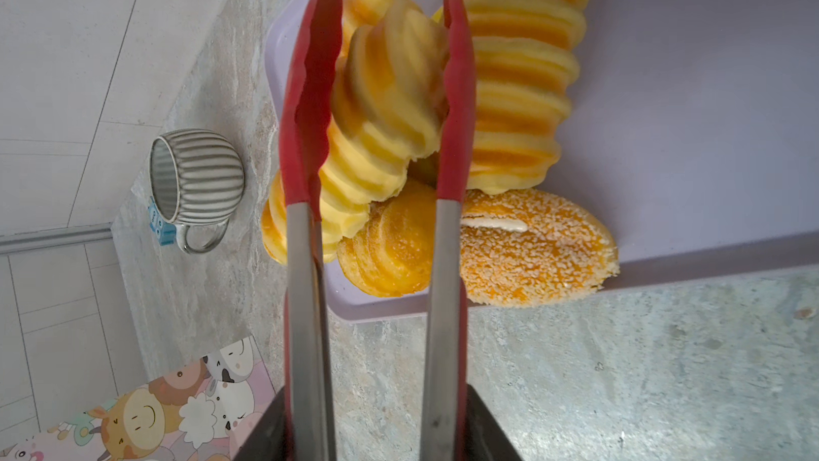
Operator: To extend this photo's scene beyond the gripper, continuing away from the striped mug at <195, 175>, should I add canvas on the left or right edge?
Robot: Right.
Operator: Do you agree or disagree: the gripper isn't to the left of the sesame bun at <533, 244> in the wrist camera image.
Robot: Disagree.
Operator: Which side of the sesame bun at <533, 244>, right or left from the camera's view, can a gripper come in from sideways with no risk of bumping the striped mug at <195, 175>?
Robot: Right.
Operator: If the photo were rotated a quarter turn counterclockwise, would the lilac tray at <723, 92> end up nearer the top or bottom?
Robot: Top.
